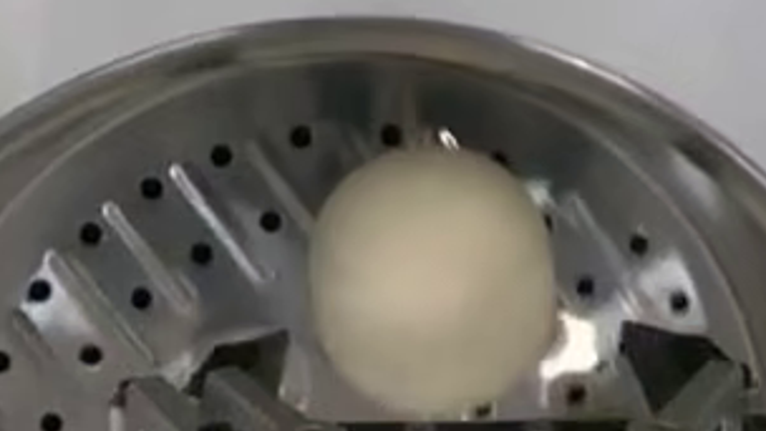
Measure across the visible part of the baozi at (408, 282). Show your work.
Physical size ~ 6.9 cm
Endpoints: (308, 282), (555, 282)
Apparent size = 555 - 308 = 247 px
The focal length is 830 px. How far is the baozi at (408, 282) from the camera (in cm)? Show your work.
Depth = focal length * physical size / apparent size = 830 * 6.9 / 247 = 23.2 cm
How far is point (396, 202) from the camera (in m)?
0.226
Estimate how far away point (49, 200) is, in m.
0.246
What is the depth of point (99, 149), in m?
0.247
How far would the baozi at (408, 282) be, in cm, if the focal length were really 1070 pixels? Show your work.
Depth = focal length * physical size / apparent size = 1070 * 6.9 / 247 = 29.9 cm
